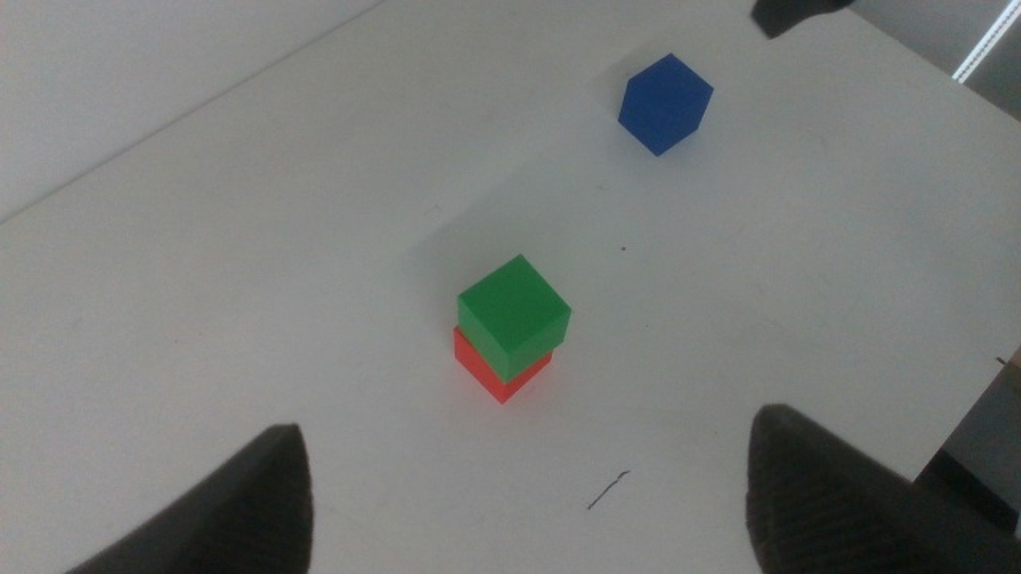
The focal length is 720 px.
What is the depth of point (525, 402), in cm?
52.0
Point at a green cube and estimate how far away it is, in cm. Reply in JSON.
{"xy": [512, 310], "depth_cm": 42.1}
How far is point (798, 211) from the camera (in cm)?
60.6
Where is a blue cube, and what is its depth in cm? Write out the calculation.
Location: (667, 94)
Opposite edges: (634, 76), (693, 130)
Size in the image = √((693 − 634)² + (130 − 76)²) = 80 px
True size ≈ 6.9 cm
Depth = focal length × true size ÷ size in the image = 720 × 6.9 ÷ 80 = 62.1 cm
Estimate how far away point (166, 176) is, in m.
0.61
